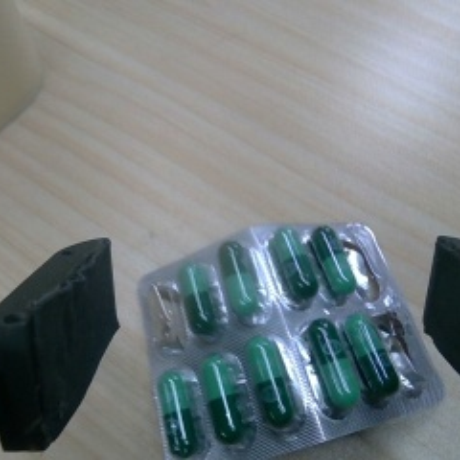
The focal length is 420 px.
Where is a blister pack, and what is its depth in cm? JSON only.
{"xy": [290, 359], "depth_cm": 10.1}
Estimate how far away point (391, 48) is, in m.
0.180
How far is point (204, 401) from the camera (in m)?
0.101
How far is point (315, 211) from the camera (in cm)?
14.2
